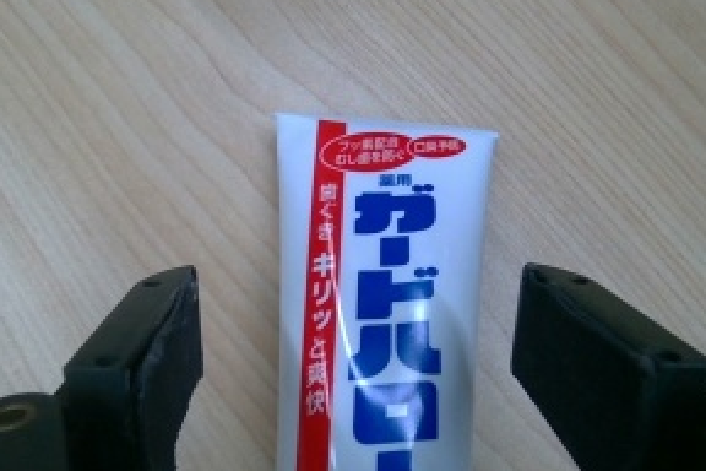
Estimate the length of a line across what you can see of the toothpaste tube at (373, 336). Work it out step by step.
Actual size ≈ 4.2 cm
Edges: (281, 336), (475, 337)
Size in the image = sqrt((475 - 281)^2 + (337 - 336)^2) = 194 px
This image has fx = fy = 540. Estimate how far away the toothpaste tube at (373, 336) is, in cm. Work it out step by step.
Depth = focal length * actual size / size in the image = 540 * 4.2 / 194 = 11.7 cm
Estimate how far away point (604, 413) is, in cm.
7.4
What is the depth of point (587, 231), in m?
0.156
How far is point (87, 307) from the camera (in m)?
0.141
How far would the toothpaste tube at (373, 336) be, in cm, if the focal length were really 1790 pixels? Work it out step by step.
Depth = focal length * actual size / size in the image = 1790 * 4.2 / 194 = 38.8 cm
